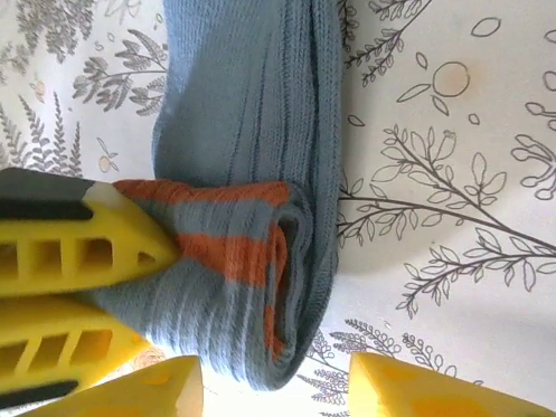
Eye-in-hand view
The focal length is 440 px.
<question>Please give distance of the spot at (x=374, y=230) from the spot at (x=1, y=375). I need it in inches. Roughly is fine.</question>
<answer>about 4 inches</answer>
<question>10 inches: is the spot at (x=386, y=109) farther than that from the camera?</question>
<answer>no</answer>
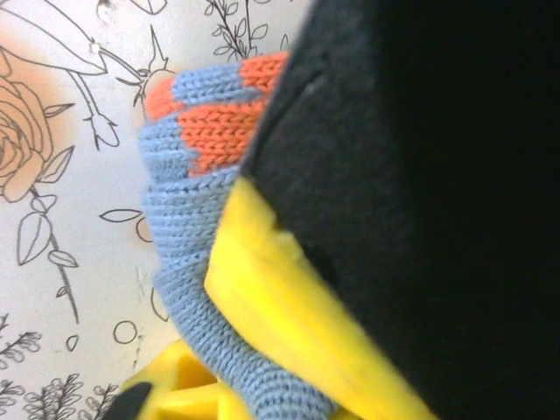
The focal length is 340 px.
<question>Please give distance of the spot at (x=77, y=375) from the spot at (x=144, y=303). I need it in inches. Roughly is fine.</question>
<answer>about 1 inch</answer>
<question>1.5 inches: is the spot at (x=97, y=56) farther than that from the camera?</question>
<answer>yes</answer>
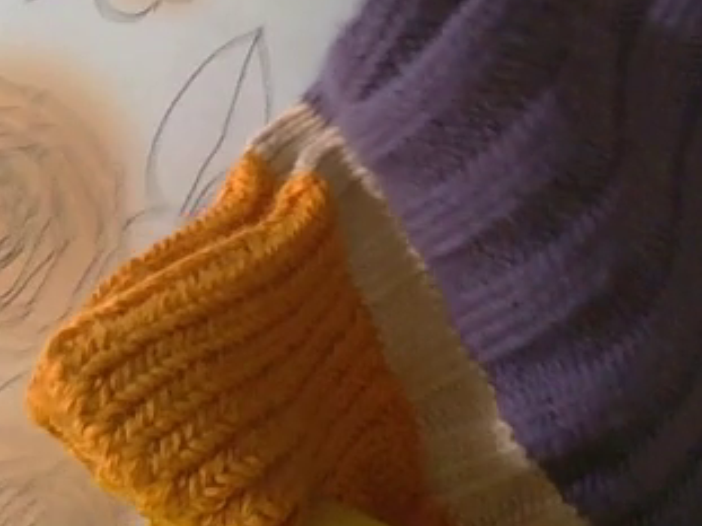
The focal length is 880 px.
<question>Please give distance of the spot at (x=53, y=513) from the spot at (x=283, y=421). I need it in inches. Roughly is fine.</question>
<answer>about 2 inches</answer>
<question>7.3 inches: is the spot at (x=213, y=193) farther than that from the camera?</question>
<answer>no</answer>
